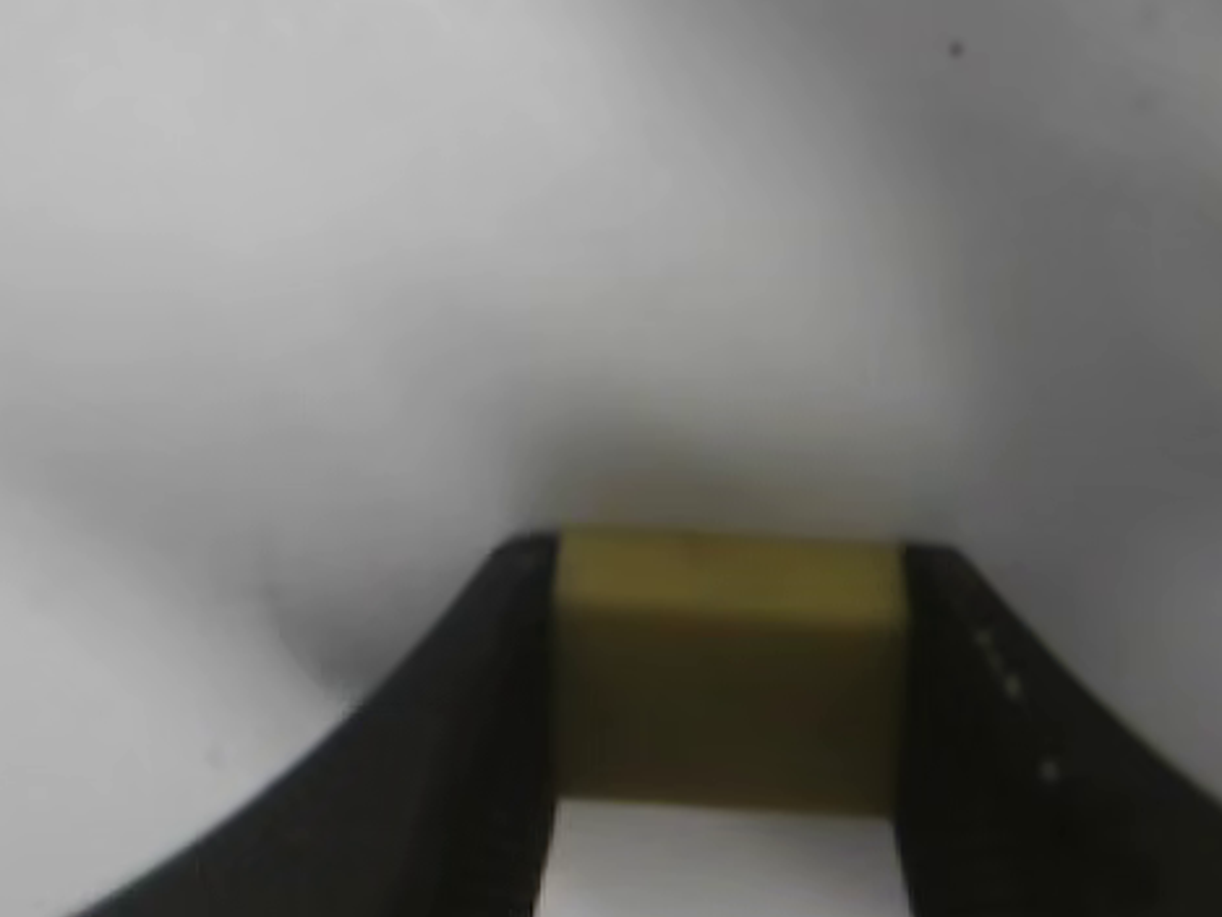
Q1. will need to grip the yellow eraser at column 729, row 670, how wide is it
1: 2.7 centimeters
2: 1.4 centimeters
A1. 1: 2.7 centimeters

